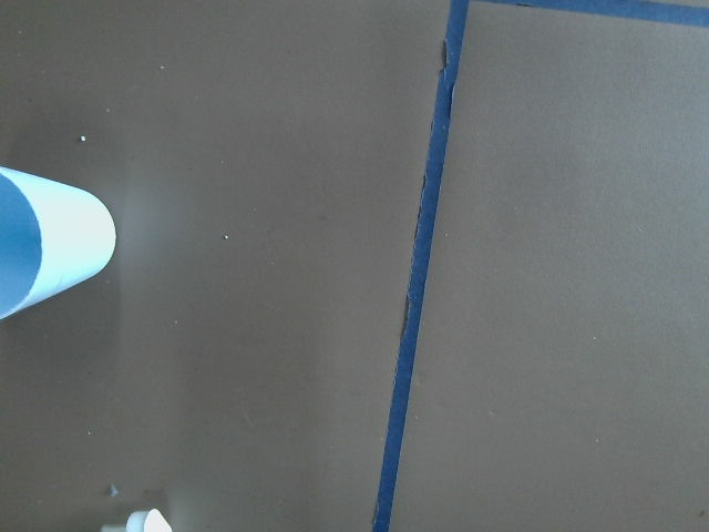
camera-to-pixel (284, 370) distance = 13 in
camera-to-pixel (57, 77) distance = 12 in
camera-to-pixel (275, 492) distance = 13 in
camera-to-pixel (638, 98) distance = 11 in
camera-to-pixel (143, 315) distance = 13 in
